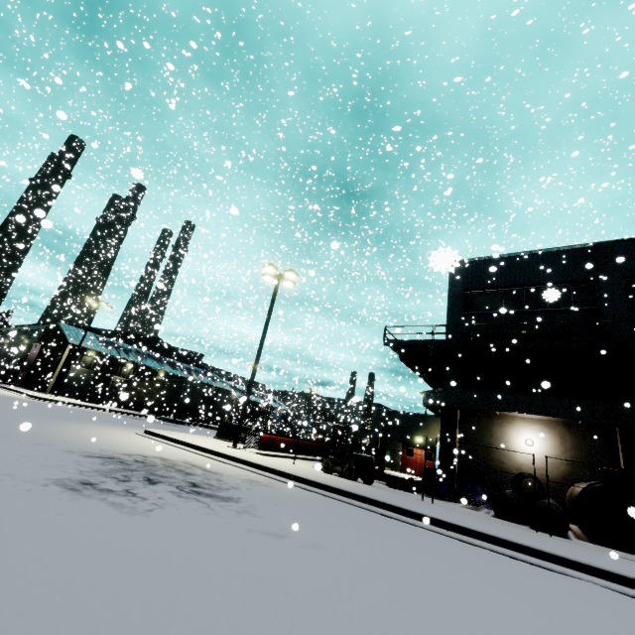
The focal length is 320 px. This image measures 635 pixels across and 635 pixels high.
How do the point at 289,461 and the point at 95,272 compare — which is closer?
the point at 95,272

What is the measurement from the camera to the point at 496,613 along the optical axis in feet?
12.9

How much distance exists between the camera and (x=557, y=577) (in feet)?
19.9

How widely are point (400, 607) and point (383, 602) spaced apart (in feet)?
0.65

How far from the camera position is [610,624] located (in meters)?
4.35

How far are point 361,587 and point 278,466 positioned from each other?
28.9 feet

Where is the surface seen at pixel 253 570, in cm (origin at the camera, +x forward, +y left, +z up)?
(373, 75, -297)

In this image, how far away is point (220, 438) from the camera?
19625 millimetres

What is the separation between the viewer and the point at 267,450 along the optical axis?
59.6 ft

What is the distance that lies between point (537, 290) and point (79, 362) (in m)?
47.8

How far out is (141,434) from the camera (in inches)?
612

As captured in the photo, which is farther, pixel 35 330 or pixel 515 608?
pixel 35 330

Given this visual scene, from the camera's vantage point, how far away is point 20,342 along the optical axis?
42.8 metres

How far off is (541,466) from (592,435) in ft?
9.41

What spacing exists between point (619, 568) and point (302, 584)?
25.0 ft

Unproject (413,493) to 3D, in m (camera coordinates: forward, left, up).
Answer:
(13.69, -4.13, -7.59)

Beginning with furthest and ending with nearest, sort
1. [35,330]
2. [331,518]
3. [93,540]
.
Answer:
[35,330] > [331,518] > [93,540]

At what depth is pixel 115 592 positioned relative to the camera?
9.04 feet

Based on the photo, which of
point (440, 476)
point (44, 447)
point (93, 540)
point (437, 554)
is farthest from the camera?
point (440, 476)

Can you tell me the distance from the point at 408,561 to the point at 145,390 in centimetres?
3815

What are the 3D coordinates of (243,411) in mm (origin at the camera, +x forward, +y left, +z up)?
(16453, 3830, -4859)

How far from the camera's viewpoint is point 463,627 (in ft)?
11.3

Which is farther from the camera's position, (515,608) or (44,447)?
(44,447)
